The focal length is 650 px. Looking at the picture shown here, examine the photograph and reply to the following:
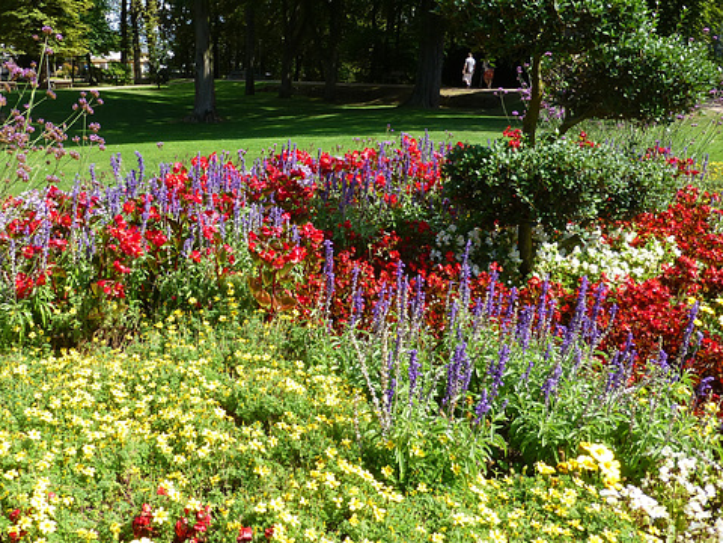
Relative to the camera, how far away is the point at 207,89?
20139mm

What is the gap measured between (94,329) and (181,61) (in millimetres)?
53149

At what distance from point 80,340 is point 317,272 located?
1866mm

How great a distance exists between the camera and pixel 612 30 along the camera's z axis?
213 inches

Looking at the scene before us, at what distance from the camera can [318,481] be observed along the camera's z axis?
3.02 meters

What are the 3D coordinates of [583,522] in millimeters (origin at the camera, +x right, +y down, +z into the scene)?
(1034, 1173, 3124)

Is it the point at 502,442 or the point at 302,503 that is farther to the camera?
the point at 502,442

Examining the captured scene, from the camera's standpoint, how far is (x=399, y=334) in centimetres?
375

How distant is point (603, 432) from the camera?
12.0 feet

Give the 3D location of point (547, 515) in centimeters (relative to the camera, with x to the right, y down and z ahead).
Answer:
(87, 114, 313)

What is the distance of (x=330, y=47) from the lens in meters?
28.4

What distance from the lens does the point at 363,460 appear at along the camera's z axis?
3.28 m

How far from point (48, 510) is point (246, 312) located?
235 centimetres

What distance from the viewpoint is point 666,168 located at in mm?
6260

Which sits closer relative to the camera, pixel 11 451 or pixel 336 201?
pixel 11 451

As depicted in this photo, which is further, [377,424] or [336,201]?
[336,201]

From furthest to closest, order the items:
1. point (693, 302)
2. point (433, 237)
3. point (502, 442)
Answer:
point (433, 237) → point (693, 302) → point (502, 442)

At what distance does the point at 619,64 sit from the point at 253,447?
4.46m

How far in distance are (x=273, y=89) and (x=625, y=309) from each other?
108ft

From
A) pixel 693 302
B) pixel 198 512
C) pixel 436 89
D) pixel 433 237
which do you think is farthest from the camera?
pixel 436 89

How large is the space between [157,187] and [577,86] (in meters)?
4.00

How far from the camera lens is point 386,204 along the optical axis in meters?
6.66

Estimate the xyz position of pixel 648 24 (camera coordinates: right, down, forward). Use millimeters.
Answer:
(2460, -2120, 5791)
